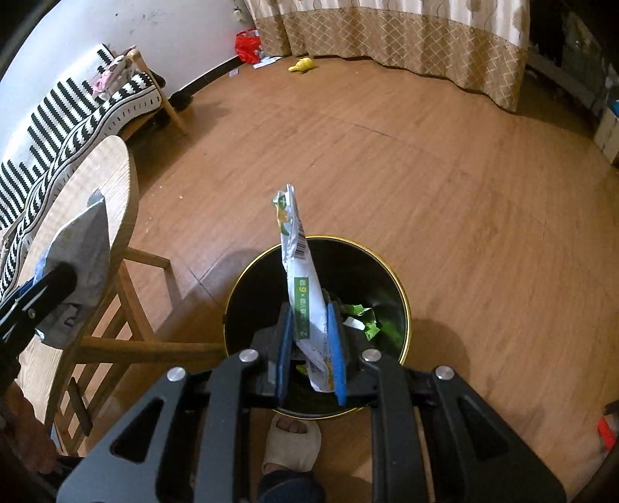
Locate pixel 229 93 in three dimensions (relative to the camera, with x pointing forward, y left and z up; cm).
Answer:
(125.6, 54.3, 107.5)

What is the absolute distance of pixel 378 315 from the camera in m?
0.403

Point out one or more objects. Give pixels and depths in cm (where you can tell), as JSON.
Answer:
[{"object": "red bag", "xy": [248, 47]}, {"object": "wooden floor", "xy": [445, 174], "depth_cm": 63.7}, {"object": "thin white-and-green snack wrapper", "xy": [300, 271], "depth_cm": 11.9}, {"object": "yellow toy", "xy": [302, 65], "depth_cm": 115.4}, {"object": "round black bin", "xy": [248, 294], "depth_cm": 34.6}]

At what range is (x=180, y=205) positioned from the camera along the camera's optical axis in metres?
0.807

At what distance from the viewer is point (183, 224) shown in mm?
755

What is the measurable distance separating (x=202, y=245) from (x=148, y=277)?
0.830 feet

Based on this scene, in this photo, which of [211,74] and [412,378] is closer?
[412,378]

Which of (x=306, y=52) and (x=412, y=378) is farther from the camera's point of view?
(x=306, y=52)

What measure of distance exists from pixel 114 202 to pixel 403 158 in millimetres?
772

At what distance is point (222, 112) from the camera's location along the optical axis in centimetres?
111.3

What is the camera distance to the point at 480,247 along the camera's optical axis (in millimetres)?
515

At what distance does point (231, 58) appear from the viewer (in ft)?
4.892

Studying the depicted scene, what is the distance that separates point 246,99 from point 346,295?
1.274m

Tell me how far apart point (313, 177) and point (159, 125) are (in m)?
1.406

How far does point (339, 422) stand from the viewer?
16.27 inches

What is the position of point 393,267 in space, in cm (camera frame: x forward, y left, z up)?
(54.4, -19.7, -3.5)

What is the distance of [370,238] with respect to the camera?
0.592m

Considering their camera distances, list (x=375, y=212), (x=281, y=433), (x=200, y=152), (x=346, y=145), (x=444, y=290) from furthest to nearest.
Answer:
(x=200, y=152) > (x=346, y=145) > (x=375, y=212) > (x=444, y=290) > (x=281, y=433)
